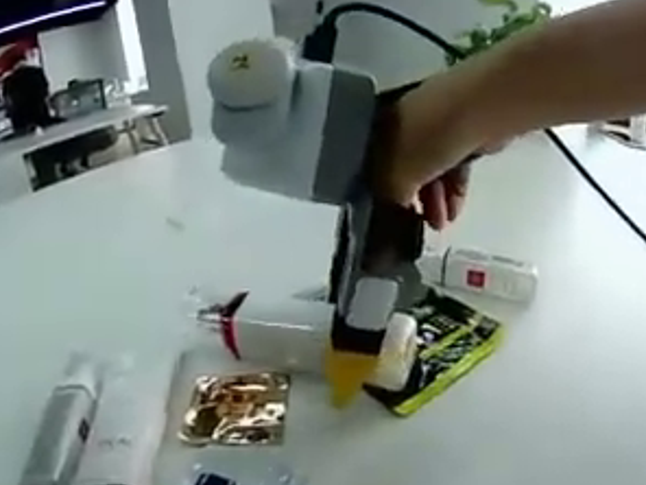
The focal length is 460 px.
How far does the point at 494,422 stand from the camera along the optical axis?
0.250 m

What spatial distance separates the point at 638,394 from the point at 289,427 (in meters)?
0.247

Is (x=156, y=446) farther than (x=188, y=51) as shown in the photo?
No

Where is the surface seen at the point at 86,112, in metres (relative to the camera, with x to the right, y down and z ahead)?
(-1.853, -1.150, 3.318)

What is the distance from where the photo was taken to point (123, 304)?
1.335 feet

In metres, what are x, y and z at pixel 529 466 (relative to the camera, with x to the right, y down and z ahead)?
(0.120, 0.116, 0.217)

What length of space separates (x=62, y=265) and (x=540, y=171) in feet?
2.433

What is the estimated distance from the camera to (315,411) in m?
0.269

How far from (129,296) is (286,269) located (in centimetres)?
15.7

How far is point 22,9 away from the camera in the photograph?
14.463 ft

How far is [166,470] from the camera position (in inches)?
8.92

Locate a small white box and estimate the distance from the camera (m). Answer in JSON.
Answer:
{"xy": [487, 274], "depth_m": 0.369}

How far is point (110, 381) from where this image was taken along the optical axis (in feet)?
0.922

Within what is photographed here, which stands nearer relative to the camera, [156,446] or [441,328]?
[156,446]

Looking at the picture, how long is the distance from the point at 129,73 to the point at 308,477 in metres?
5.932

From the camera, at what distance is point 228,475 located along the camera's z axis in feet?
0.736

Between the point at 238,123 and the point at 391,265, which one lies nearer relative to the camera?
the point at 238,123

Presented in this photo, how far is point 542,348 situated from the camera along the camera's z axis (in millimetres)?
310
